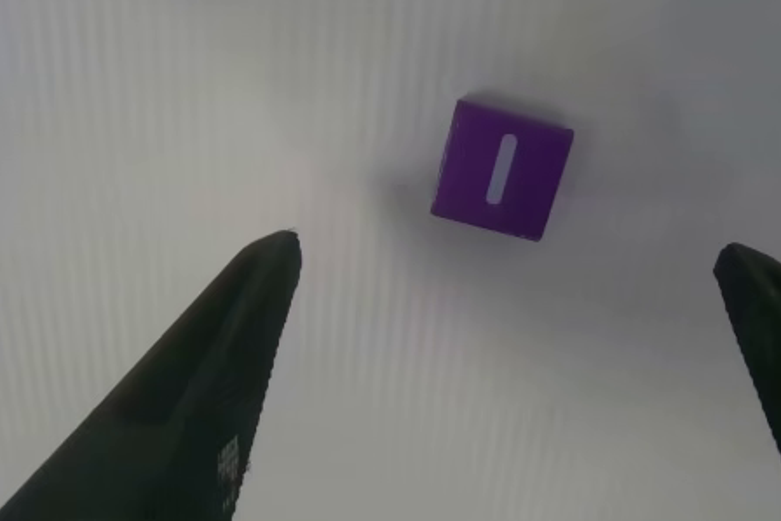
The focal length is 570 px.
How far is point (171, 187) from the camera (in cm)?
15.6
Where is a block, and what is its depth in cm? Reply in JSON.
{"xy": [504, 150], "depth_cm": 13.6}
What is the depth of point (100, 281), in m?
0.166
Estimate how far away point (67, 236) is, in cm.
16.2
